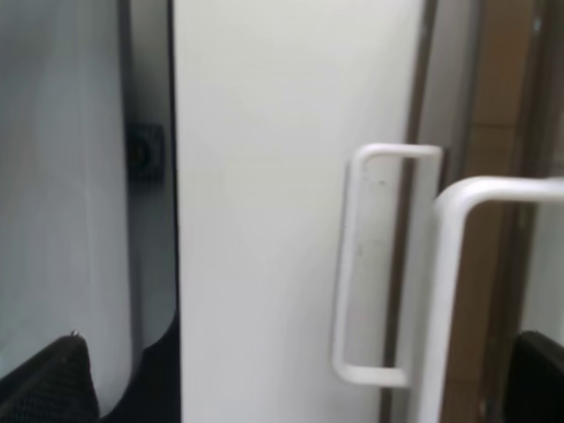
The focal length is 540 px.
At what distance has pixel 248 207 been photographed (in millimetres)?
284

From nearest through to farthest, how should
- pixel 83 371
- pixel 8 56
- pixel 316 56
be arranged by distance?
1. pixel 83 371
2. pixel 316 56
3. pixel 8 56

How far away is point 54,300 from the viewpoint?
0.505m

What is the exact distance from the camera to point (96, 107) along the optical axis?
1.547 feet

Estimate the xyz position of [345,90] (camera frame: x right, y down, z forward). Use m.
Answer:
(0.031, -0.062, 0.271)

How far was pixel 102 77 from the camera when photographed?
18.25 inches

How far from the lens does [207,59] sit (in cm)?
27.1

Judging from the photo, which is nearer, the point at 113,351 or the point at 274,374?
the point at 274,374

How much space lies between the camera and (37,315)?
1.670 feet

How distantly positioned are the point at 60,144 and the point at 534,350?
45.3cm

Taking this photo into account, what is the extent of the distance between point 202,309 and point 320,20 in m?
0.163

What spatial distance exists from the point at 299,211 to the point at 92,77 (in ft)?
0.898

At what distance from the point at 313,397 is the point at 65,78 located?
337 mm

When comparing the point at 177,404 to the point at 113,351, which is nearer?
the point at 177,404

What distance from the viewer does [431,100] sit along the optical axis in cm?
26.9

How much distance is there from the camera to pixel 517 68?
0.266 m

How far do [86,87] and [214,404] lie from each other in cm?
29.8

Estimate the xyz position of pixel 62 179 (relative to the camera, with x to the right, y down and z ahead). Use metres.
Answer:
(-0.198, -0.030, 0.484)

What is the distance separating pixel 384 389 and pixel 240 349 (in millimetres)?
83

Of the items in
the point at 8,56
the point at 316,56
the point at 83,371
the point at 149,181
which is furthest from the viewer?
the point at 149,181

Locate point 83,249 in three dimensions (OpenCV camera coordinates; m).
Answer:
(-0.184, 0.034, 0.497)

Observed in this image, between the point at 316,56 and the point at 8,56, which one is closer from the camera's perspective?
the point at 316,56

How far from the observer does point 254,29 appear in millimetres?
267
